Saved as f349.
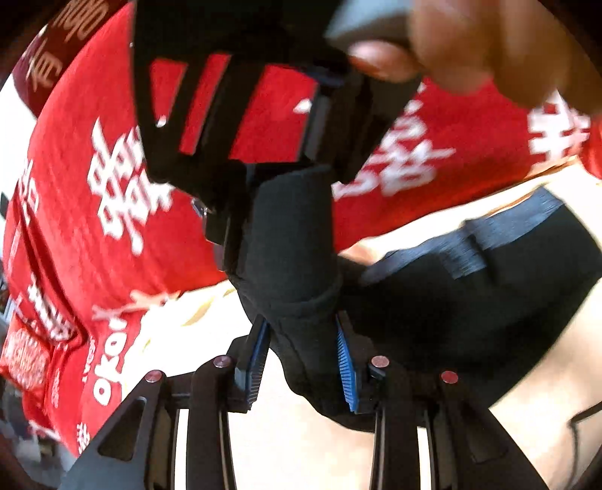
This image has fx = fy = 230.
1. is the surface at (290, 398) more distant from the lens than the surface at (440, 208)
no
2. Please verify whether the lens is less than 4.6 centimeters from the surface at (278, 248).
no
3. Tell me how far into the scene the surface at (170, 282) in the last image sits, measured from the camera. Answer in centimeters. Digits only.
33
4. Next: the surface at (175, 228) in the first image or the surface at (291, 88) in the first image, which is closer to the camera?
surface at (291, 88) in the first image
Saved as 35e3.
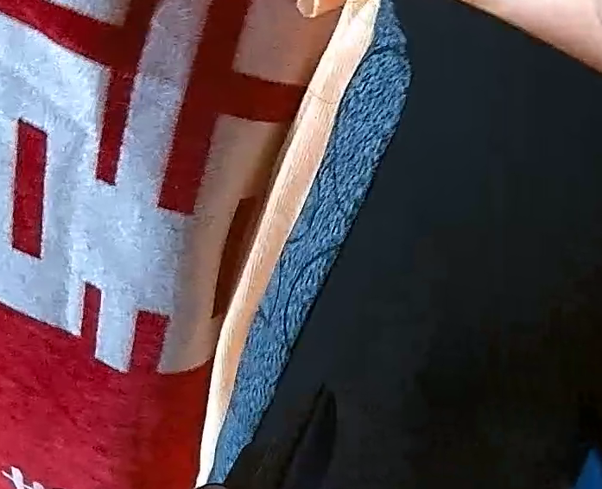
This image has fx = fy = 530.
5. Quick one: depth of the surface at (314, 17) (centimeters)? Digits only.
23
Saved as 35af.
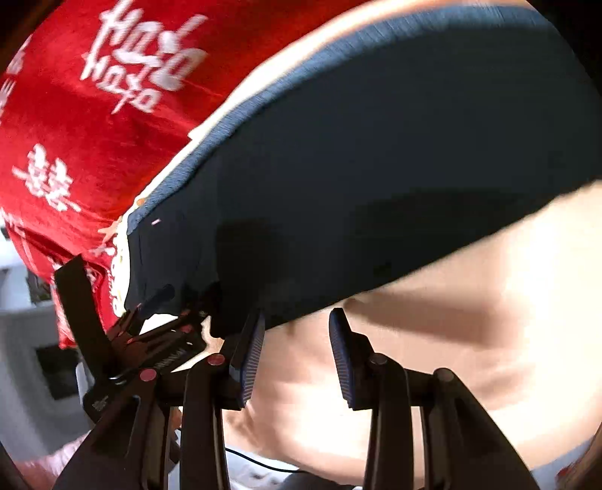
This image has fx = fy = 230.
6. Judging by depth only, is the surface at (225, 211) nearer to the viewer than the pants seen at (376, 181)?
no
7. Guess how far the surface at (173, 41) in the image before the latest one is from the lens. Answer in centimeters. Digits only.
22
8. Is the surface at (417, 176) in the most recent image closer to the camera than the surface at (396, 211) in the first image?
yes
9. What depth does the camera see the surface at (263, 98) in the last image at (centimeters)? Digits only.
19
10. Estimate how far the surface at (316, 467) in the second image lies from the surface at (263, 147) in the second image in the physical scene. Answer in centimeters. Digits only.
19
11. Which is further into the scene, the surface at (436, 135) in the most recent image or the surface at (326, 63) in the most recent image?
surface at (326, 63) in the most recent image
